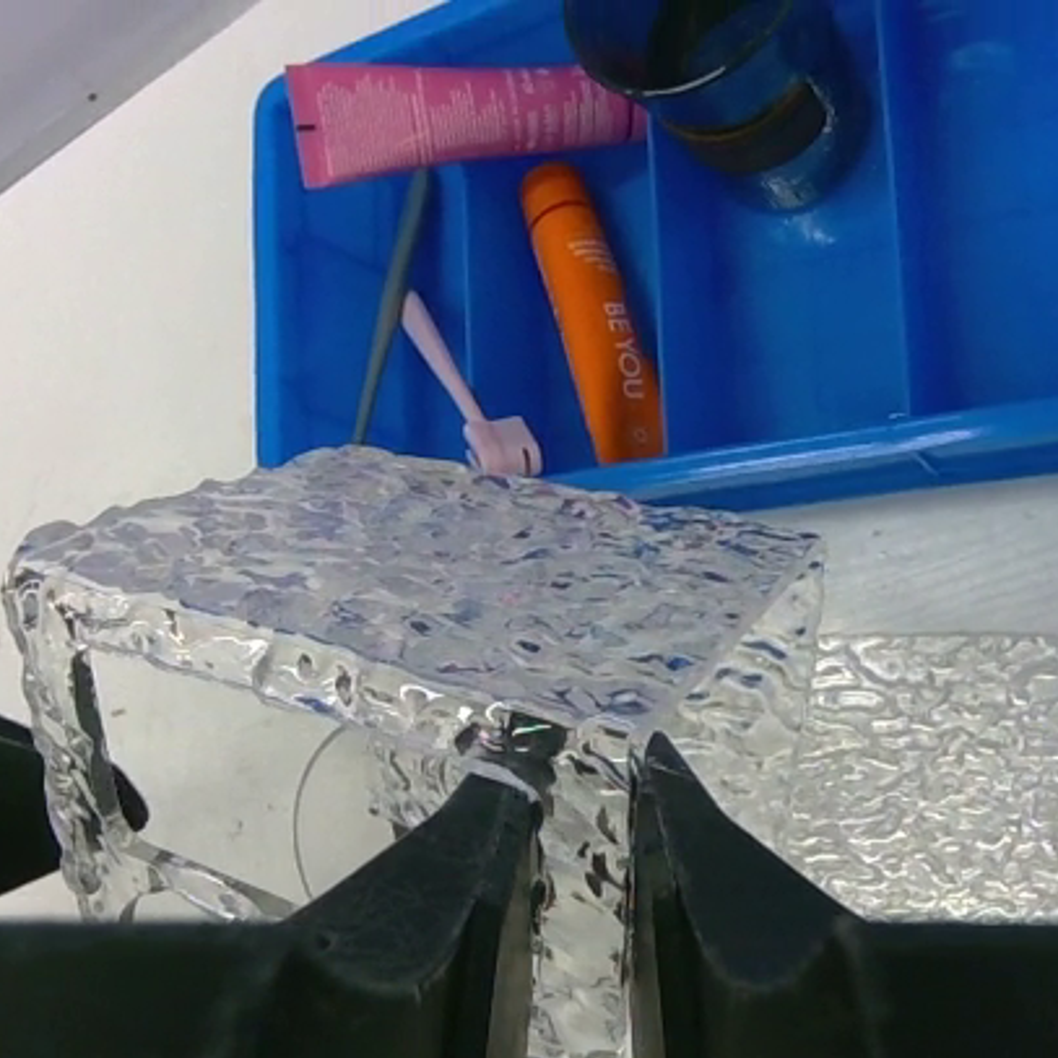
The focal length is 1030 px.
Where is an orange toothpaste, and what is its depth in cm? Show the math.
Position in the image: (614, 375)
Endpoints: (561, 322), (628, 302)
Size in the image = √((628 - 561)² + (322 - 302)²) = 70 px
True size ≈ 2.8 cm
Distance = focal length × true size / size in the image = 1030 × 2.8 / 70 = 41.2 cm
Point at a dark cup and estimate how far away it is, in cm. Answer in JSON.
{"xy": [747, 79], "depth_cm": 31.6}
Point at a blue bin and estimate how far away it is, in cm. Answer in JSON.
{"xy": [1017, 292], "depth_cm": 35.8}
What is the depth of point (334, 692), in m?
0.135
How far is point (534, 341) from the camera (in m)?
0.438
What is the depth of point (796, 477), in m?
0.349
